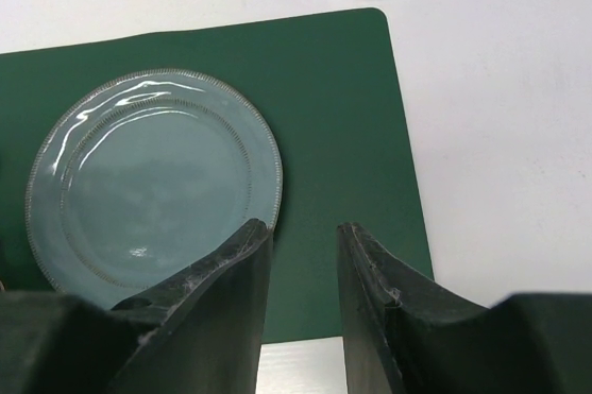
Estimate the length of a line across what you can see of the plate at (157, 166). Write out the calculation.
Actual size ≈ 21.9 cm
Edge pixels: (29, 234), (264, 119)
Size in the image = √((264 − 29)² + (234 − 119)²) = 262 px
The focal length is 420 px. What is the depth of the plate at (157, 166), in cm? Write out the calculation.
Depth = focal length × actual size ÷ size in the image = 420 × 21.9 ÷ 262 = 35.1 cm
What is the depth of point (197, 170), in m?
0.365
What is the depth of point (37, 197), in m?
0.354
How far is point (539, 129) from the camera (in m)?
0.369
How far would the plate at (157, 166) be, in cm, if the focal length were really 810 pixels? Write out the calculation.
Depth = focal length × actual size ÷ size in the image = 810 × 21.9 ÷ 262 = 67.7 cm
